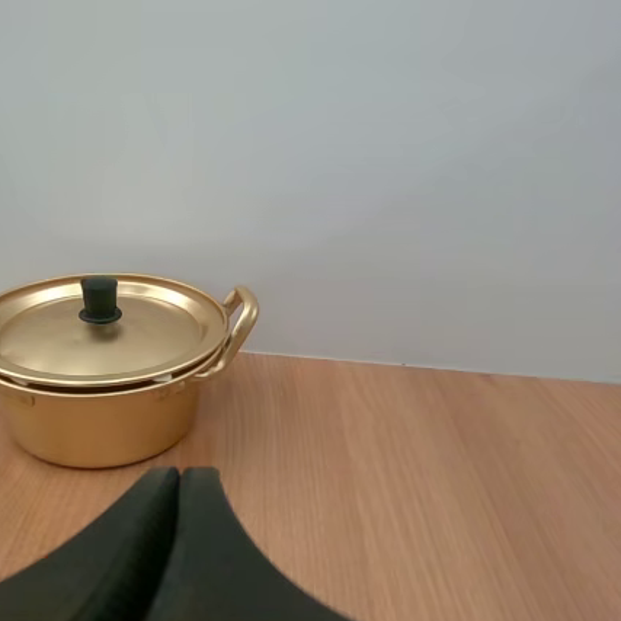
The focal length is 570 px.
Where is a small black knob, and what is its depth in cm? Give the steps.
Position in the image: (99, 290)
Edges: (100, 277), (100, 323)
Size in pixels = 323 - 277 = 46 px
Real size ≈ 2.9 cm
Distance from the camera = focal length × real size / size in pixels = 570 × 2.9 / 46 = 35.9 cm
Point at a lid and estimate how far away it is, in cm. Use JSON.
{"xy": [119, 327], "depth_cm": 36.2}
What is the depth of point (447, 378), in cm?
48.7
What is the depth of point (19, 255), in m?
0.478
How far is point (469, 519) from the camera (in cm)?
33.5
